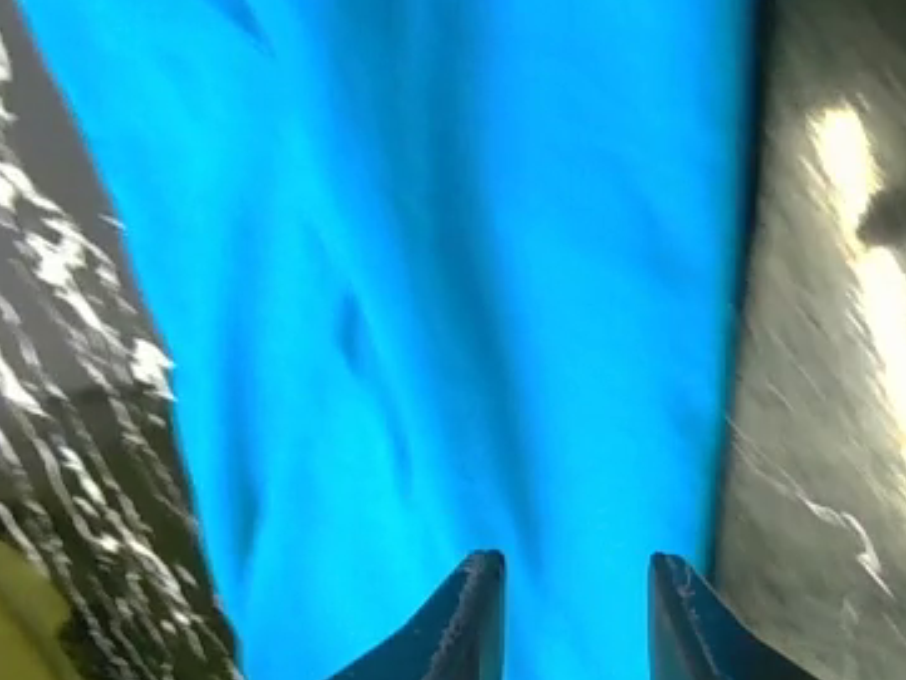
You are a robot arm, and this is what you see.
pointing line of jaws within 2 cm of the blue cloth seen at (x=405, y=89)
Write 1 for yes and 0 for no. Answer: 0
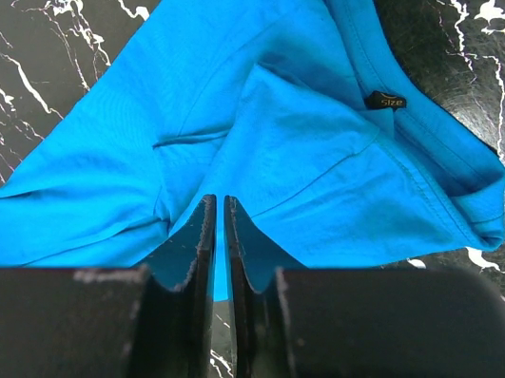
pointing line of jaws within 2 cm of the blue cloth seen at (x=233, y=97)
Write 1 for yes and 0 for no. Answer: 0
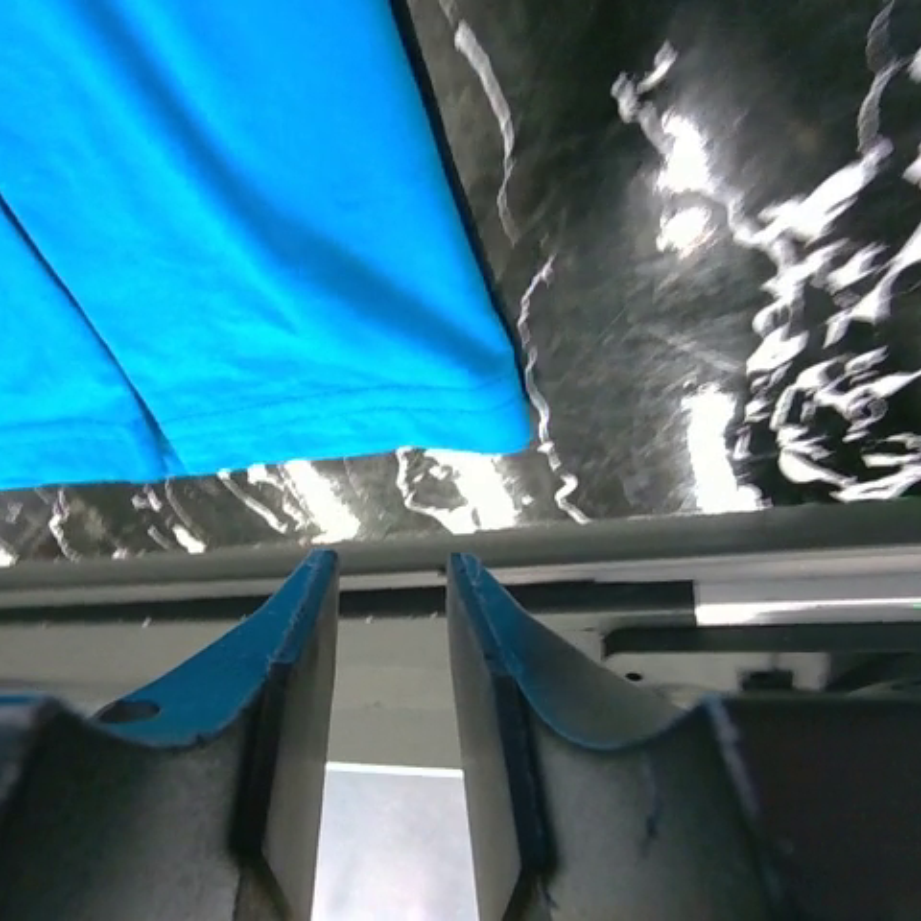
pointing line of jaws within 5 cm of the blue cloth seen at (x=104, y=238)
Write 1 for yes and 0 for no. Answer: 0
